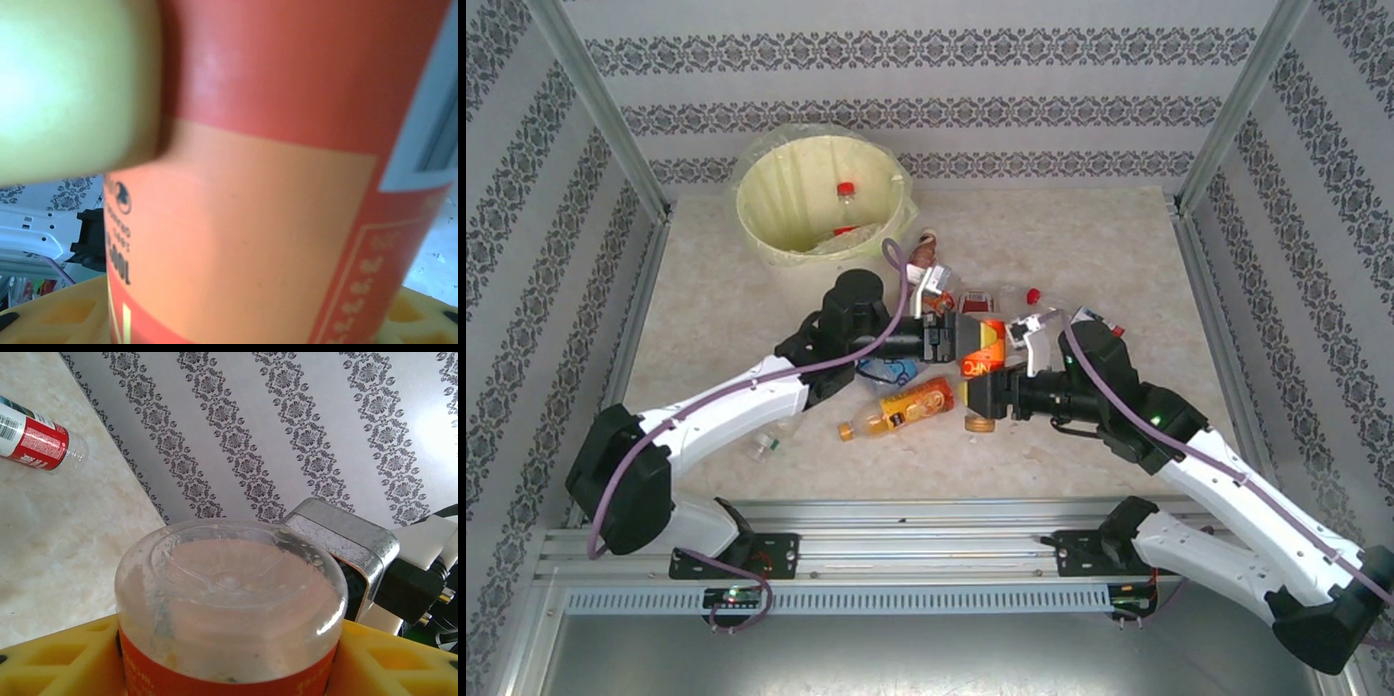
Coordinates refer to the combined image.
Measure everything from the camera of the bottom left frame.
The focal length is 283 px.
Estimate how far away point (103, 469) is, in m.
0.50
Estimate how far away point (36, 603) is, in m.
0.32
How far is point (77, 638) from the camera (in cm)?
7.3
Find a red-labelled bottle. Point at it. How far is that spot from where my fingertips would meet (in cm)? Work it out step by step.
Where the fingertips would meet: at (226, 629), depth ≈ 9.4 cm
Red-labelled bottle: at (33, 439), depth ≈ 32.3 cm
Forward = object depth − fingertip depth = 32.3 − 9.4 = 22.9 cm
Right of the fingertips ≈ -22.3 cm
Down from the fingertips ≈ -13.5 cm
Total distance = √(forward² + right² + down²) = √(22.9² + (-22.3)² + (-13.5)²) = 34.7 cm
